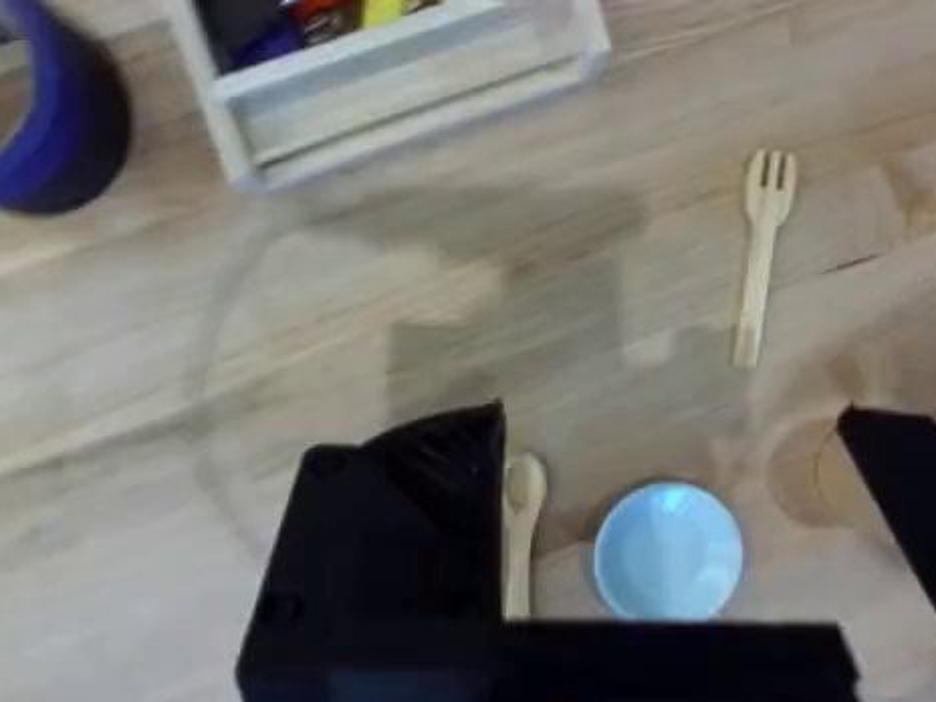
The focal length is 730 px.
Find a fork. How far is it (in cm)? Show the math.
Position in the image: (771, 170)
Edges: (750, 368), (774, 152)
Size in the image = sqrt((774 - 750)^2 + (368 - 152)^2) = 217 px
Physical size: about 11.4 cm
Distance from the camera = focal length * physical size / size in the image = 730 * 11.4 / 217 = 38.4 cm
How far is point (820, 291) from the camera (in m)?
0.393
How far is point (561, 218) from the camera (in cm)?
38.2
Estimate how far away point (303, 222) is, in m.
0.373
